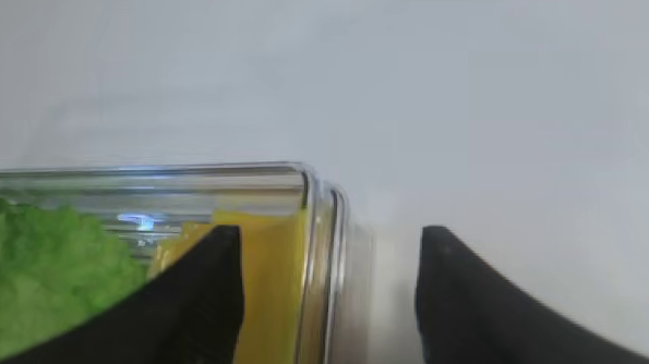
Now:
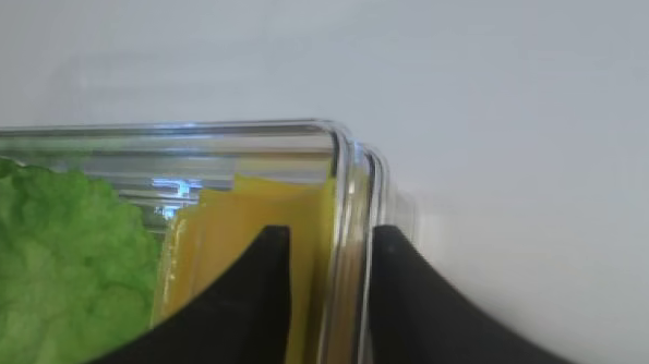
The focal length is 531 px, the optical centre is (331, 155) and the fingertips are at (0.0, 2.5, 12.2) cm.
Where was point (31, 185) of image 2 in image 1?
[22, 222]
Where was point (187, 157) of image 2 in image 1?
[170, 194]
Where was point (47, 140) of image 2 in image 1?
[38, 180]
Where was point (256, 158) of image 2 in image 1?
[237, 194]
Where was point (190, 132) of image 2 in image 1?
[173, 172]
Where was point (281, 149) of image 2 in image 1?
[261, 186]
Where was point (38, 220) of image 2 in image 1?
[29, 254]
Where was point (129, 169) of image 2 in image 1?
[116, 206]
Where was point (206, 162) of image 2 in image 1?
[188, 199]
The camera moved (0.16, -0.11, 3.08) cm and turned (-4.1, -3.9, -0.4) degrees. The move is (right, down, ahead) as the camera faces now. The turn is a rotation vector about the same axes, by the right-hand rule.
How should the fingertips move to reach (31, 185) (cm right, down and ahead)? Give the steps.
Same point in image 1: (22, 222)
Lens distortion: small
With the camera's turn undone = (22, 222) rotated by (4.1, 3.9, 0.4) degrees = (70, 180)
Parallax in x = 70 - 31 = 39 px
Pixels from centre = 70 - 331 = -261 px
Depth = (focal length × move right - pixels from centre × move ahead) / parallax = (531 × 0.16 - (-261) × 3.08) / 39 = (84.96 - (-803.88)) / 39 = 888.84 / 39 = 22.8 cm
Right of the camera = (x - centre x) × depth / focal length = (31 - 331) × 22.8 / 531 = -12.9 cm
Down from the camera = (y - centre y) × depth / focal length = (185 - 155) × 22.8 / 531 = 1.3 cm
From the fingertips = (right, down, depth) - fingertips = (-12.9, 1.3, 22.8) - (0.0, 2.5, 12.2) = (-12.9, -1.2, 10.6) cm
If I closed now, would that point be between the fingertips? no
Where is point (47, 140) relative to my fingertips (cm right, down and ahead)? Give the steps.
Same point in image 1: (38, 180)
Lens distortion: small
With the camera's turn undone = (38, 180) rotated by (4.1, 3.9, 0.4) degrees = (84, 140)
Parallax in x = 84 - 47 = 37 px
Pixels from centre = 84 - 331 = -247 px
Depth = (focal length × move right - pixels from centre × move ahead) / parallax = (531 × 0.16 - (-247) × 3.08) / 37 = (84.96 - (-760.76)) / 37 = 845.72 / 37 = 22.9 cm
Right of the camera ≈ -12.1 cm
Down from the camera ≈ -0.7 cm
From the fingertips = (right, down, depth) - fingertips = (-12.1, -0.7, 22.9) - (0.0, 2.5, 12.2) = (-12.1, -3.2, 10.7) cm
If I closed now, would that point be between the fingertips? no
